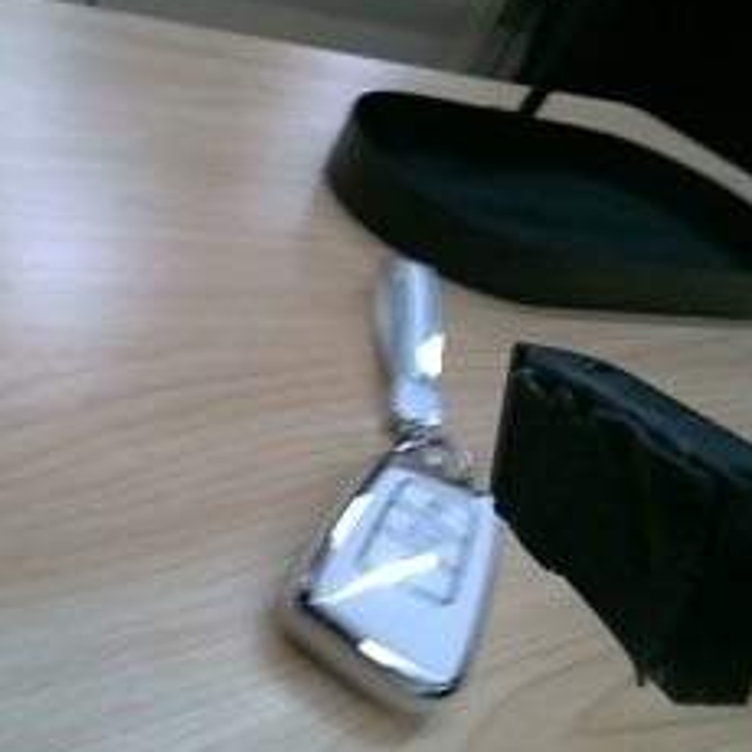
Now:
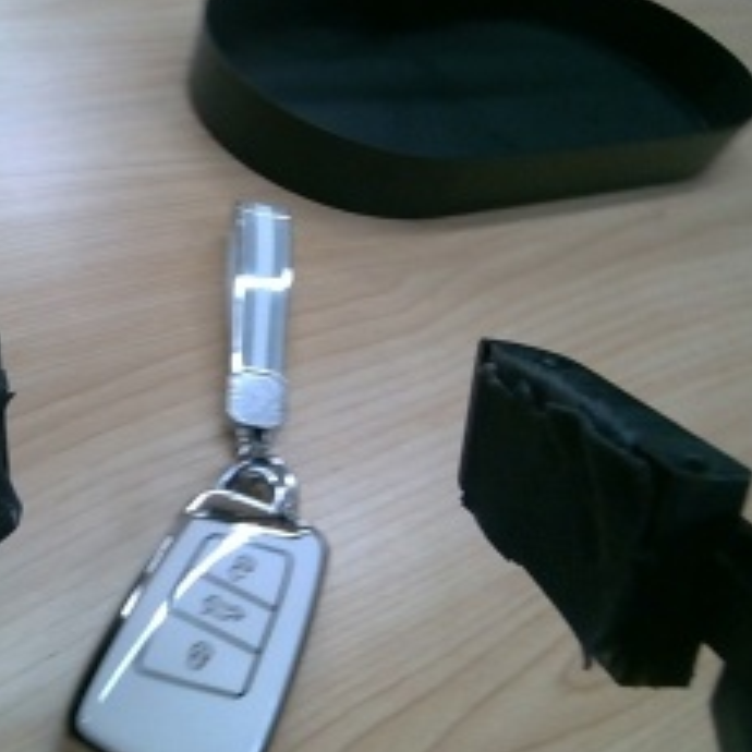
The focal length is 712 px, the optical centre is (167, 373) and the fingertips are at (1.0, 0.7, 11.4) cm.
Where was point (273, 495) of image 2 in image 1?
[449, 466]
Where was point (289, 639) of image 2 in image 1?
[480, 569]
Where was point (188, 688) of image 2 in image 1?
[402, 591]
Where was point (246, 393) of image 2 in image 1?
[414, 393]
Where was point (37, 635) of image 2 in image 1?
[240, 553]
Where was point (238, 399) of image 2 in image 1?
[408, 397]
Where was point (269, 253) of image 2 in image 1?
[422, 294]
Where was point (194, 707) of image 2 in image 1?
[409, 607]
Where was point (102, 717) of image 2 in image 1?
[332, 600]
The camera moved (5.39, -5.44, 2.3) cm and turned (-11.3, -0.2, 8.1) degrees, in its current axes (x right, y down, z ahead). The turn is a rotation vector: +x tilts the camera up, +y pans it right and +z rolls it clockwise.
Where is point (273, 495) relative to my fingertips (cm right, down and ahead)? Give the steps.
Match in image 1: (449, 466)
Lens distortion: small
Corrected for the turn = (449, 466) rotated by (11.3, 0.2, -8.1) degrees = (452, 285)
Parallax in y = 285 - 495 = -210 px
Pixels from centre = 285 - 373 = -88 px
Depth = (focal length * move down - pixels from centre * move ahead) / parallax = (712 * (-5.44) - (-88) * 2.3) / (-210) = (-3873.28 - (-202.4)) / (-210) = -3670.88 / (-210) = 17.5 cm
Right of the camera = (x - centre x) * depth / focal length = (273 - 167) * 17.5 / 712 = 2.6 cm
Down from the camera = (y - centre y) * depth / focal length = (495 - 373) * 17.5 / 712 = 3.0 cm
Offset = (right, down, depth) - fingertips = (2.6, 3.0, 17.5) - (1.0, 0.7, 11.4) = (1.6, 2.3, 6.1) cm
Between the fingers? no
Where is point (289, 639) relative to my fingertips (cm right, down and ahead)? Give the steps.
Match in image 1: (480, 569)
Lens distortion: small
Corrected for the turn = (480, 569) rotated by (11.3, 0.2, -8.1) degrees = (488, 380)
Parallax in y = 380 - 639 = -259 px
Pixels from centre = 380 - 373 = 7 px
Depth = (focal length * move down - pixels from centre * move ahead) / parallax = (712 * (-5.44) - 7 * 2.3) / (-259) = (-3873.28 - 16.1) / (-259) = -3889.38 / (-259) = 15.0 cm
Right of the camera = (x - centre x) * depth / focal length = (289 - 167) * 15.0 / 712 = 2.6 cm
Down from the camera = (y - centre y) * depth / focal length = (639 - 373) * 15.0 / 712 = 5.6 cm
Offset = (right, down, depth) - fingertips = (2.6, 5.6, 15.0) - (1.0, 0.7, 11.4) = (1.6, 4.9, 3.6) cm
Between the fingers? no
